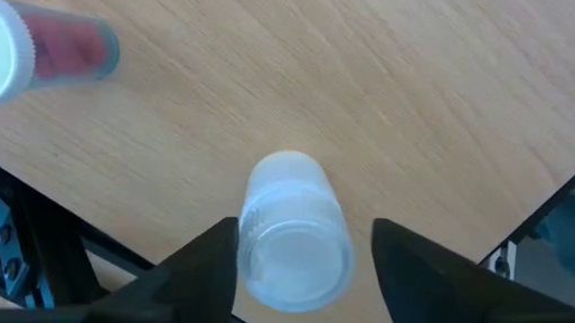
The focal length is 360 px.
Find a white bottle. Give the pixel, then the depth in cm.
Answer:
(294, 234), 9.4 cm

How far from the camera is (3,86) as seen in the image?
0.079 metres

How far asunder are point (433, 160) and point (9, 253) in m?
0.184

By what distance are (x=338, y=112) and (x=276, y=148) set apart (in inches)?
1.12

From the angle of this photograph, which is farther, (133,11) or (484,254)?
(484,254)

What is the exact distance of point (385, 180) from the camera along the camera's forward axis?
0.154 meters

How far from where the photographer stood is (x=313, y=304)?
9.8 centimetres

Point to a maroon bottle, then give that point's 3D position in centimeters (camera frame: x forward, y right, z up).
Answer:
[9, 48], at (7.7, -6.1, 2.5)

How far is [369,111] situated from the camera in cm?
14.6

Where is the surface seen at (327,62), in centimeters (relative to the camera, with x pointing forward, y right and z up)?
(13.9, 1.5, 3.8)

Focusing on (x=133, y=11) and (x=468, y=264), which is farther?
(x=133, y=11)

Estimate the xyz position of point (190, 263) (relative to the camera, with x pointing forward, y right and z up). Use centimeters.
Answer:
(7.4, -2.0, -2.1)

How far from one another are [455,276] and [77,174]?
0.474 feet

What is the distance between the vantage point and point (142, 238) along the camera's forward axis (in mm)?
158

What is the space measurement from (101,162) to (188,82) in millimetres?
50

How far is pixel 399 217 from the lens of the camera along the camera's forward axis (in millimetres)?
160

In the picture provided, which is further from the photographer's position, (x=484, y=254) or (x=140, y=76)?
(x=484, y=254)

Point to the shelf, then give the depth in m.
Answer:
(383, 98), 0.144 m

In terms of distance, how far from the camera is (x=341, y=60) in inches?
5.50

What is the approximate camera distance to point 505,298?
0.061 meters
